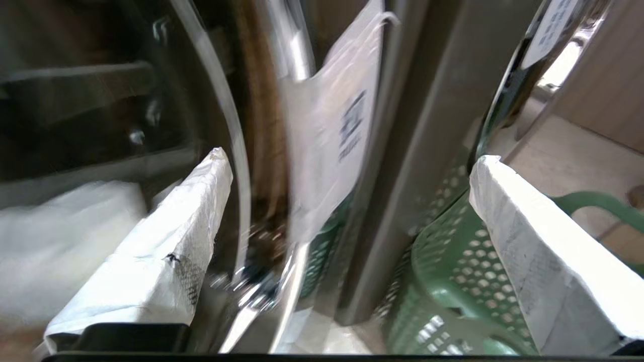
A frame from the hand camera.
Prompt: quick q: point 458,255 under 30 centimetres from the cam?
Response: No

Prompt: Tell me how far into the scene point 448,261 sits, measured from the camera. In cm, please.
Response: 64.5

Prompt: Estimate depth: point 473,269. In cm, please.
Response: 61.9

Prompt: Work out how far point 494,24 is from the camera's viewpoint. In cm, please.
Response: 26.1

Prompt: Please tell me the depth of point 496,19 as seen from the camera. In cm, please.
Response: 26.0

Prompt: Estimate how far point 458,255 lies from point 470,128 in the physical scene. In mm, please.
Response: 336

